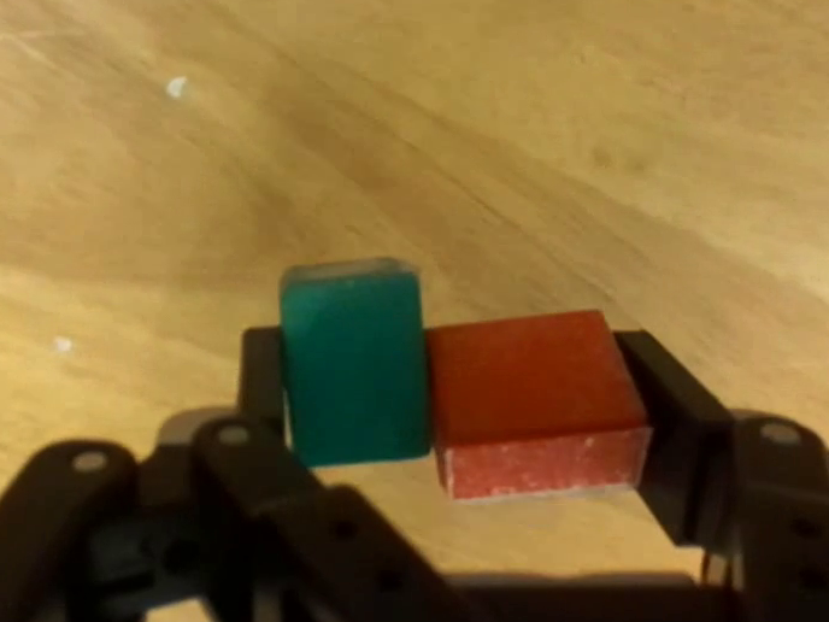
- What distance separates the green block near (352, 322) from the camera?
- 6.2 in.
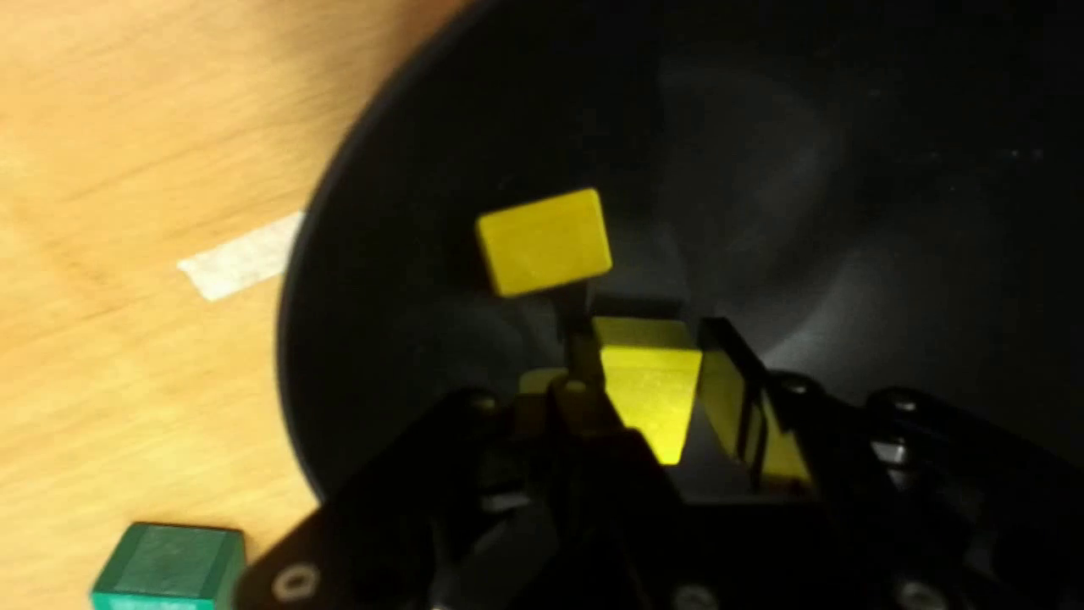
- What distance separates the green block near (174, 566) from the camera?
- 8.1 in.
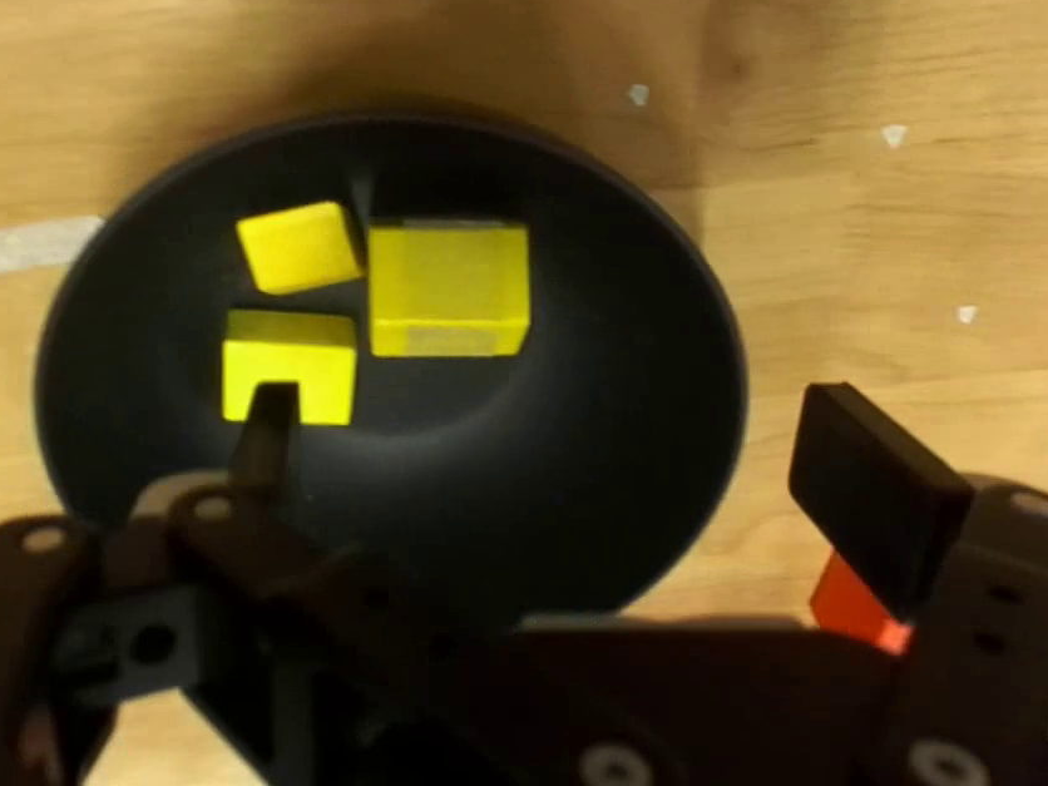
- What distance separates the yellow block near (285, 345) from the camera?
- 10.1 in.
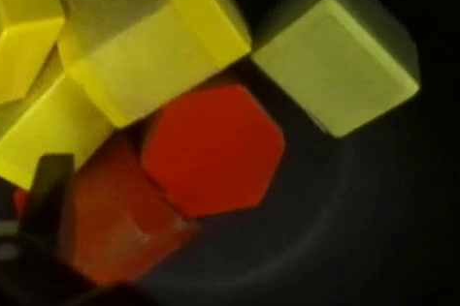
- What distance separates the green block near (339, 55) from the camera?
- 6.9 in.
